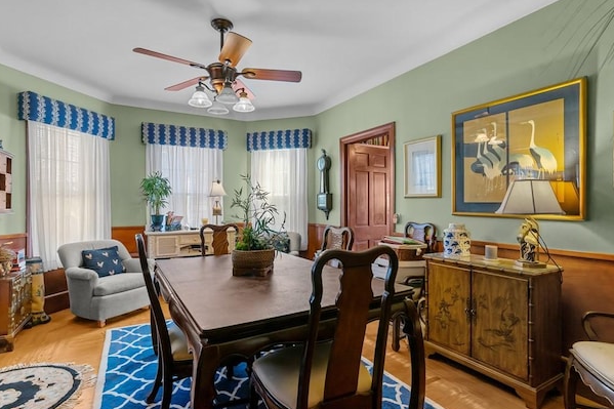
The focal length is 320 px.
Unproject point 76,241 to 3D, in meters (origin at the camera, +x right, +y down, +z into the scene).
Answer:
(-2.96, 0.47, 4.12)

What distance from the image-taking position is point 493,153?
270 centimetres

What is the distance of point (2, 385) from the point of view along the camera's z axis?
7.51 feet

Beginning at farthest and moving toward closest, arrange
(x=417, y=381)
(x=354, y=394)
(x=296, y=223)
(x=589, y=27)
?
(x=296, y=223) → (x=589, y=27) → (x=417, y=381) → (x=354, y=394)

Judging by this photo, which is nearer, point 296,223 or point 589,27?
point 589,27

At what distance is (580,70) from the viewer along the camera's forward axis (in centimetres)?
218

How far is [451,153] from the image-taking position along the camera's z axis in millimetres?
3070

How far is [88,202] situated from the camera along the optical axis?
4263 millimetres

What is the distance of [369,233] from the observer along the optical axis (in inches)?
186

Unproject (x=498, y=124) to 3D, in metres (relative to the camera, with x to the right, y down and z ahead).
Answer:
(1.57, -0.66, 2.66)

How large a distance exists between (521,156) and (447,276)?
1.09 meters

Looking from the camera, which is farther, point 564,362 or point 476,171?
point 476,171

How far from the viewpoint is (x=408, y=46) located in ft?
10.6

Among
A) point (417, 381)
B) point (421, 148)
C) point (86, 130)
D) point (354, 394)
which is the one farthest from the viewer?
point (86, 130)

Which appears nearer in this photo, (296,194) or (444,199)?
(444,199)

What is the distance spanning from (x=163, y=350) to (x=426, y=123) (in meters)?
3.03

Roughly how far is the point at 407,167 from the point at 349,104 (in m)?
1.47

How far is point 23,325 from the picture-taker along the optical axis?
10.5 ft

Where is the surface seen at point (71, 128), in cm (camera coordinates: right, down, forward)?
(-296, -95, 400)

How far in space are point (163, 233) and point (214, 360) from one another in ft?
12.0

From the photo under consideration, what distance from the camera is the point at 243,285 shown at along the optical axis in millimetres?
1822

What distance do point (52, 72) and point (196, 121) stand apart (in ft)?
6.42

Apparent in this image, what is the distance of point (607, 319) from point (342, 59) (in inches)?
123
